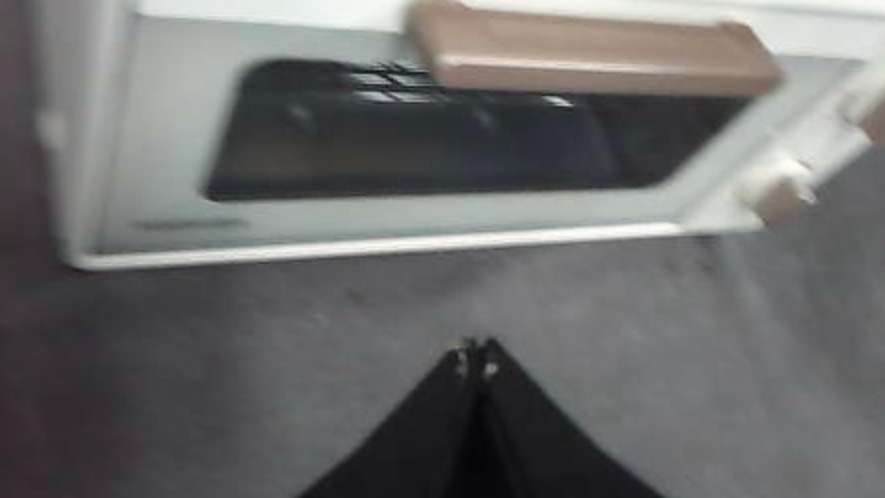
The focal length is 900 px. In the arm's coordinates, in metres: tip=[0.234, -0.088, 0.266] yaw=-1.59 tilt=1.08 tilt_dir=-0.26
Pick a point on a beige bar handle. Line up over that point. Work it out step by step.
Beige bar handle: at (472, 47)
Where the gripper would land: below the image
Error right in the image ≈ 0.023 m
Error up in the image ≈ 0.137 m
Image right, in the arm's axes = (cos(yaw), sin(yaw)) = (cos(-1.59), sin(-1.59)) = (-0.019, -1.000)
Image up, in the arm's axes = (-sin(yaw), cos(yaw)) = (1.000, -0.019)
Move = error right * image right + error up * image up = 0.023 * (-0.019, -1.000) + 0.137 * (1.000, -0.019) = (0.137, -0.026) m
New position = tip + move = (0.234, -0.088) + (0.137, -0.026) = (0.371, -0.114) m
Length of the move = sqrt(0.137^2 + (-0.026)^2) = 0.139 m
Lined up already (within 0.02 m)? 0.139 >= 0.02, so no
